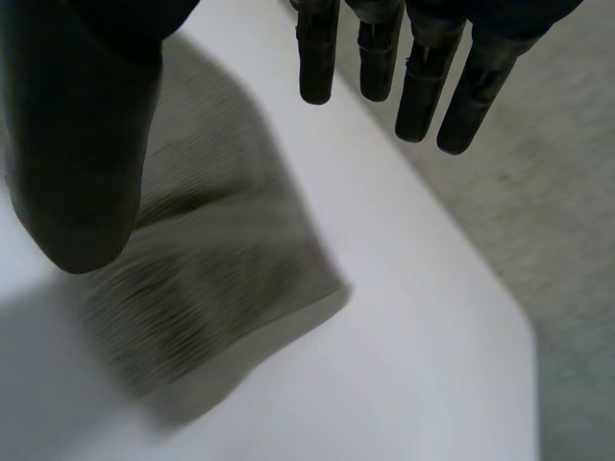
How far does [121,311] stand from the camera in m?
0.204

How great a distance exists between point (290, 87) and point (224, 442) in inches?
17.05

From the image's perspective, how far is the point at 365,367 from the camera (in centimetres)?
30.4

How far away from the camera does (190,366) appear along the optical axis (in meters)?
0.214

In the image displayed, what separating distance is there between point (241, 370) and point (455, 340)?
29.4 cm

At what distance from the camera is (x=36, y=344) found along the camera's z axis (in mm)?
173

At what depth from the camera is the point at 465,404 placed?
0.375m

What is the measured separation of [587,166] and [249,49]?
1.639 feet

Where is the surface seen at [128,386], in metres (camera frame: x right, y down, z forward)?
(-0.088, 0.080, 0.189)

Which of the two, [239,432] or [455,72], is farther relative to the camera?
[455,72]

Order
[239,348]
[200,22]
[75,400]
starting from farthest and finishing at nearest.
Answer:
[200,22] > [239,348] > [75,400]

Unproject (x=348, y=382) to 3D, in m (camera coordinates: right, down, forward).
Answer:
(0.033, 0.116, 0.283)

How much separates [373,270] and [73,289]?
27.5 cm

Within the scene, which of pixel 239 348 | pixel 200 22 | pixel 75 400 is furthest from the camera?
pixel 200 22

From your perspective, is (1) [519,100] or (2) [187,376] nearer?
(2) [187,376]

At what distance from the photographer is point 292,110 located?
47.2 centimetres

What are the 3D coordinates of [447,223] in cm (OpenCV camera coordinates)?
(23.9, -0.7, 63.0)

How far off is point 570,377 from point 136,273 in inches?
29.13

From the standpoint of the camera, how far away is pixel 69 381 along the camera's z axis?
0.571ft

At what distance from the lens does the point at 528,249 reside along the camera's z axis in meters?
0.609

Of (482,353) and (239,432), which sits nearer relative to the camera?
(239,432)

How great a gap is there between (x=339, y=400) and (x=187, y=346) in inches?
4.68

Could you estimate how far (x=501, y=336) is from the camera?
52.6cm
